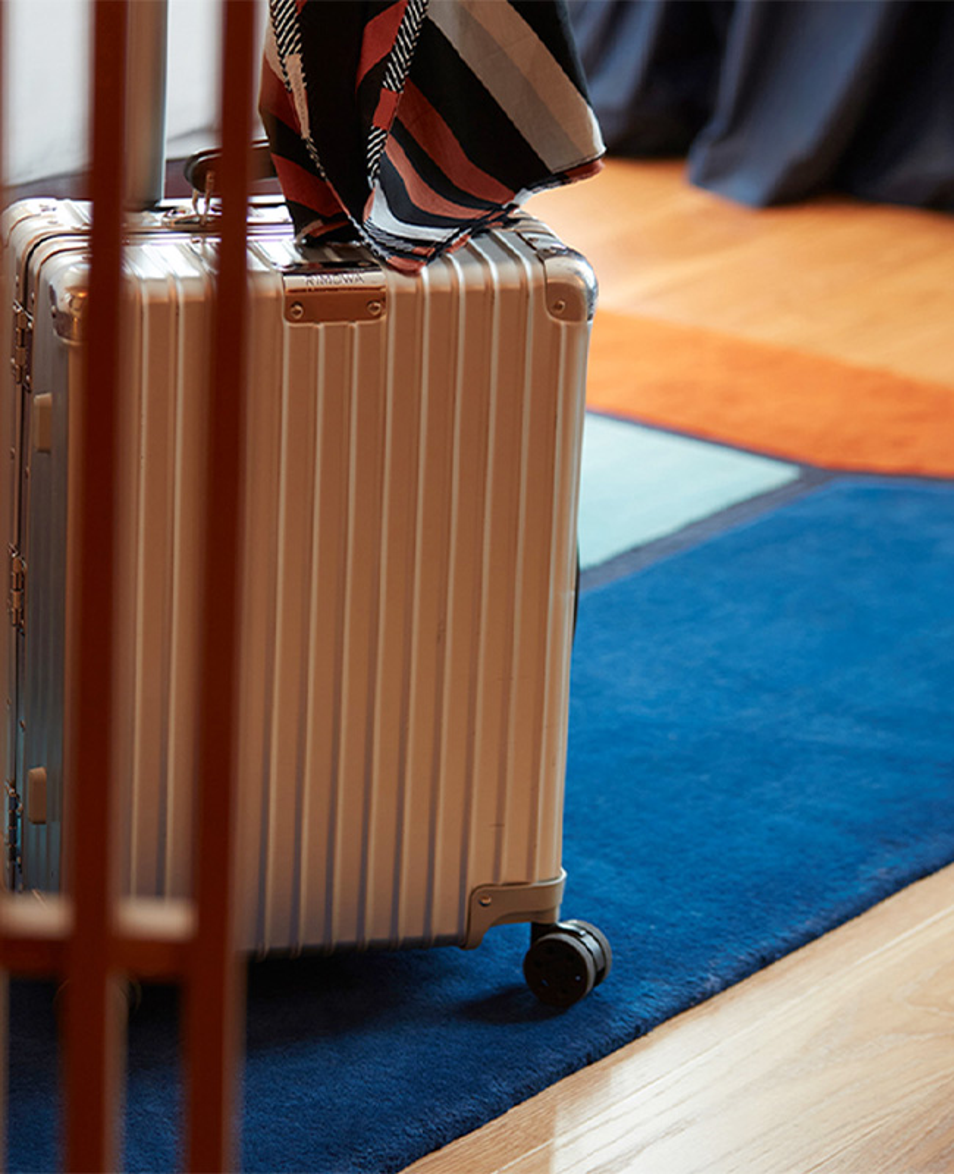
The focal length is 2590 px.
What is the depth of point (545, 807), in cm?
178.0
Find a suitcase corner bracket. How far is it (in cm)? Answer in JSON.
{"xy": [512, 906], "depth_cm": 179.3}
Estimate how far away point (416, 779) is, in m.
1.748
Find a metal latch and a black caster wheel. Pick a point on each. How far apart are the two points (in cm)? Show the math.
Metal latch: pixel (21, 345), depth ~ 169.4 cm
Black caster wheel: pixel (567, 961), depth ~ 180.6 cm
Offset in the image plane ~ 55.2 cm
Depth offset = 180.6 - 169.4 = 11.2 cm
Distance = sqrt(offset in the image plane**2 + depth offset**2) = sqrt(55.2**2 + 11.2**2) = 56.3 cm
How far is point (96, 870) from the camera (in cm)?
112.7
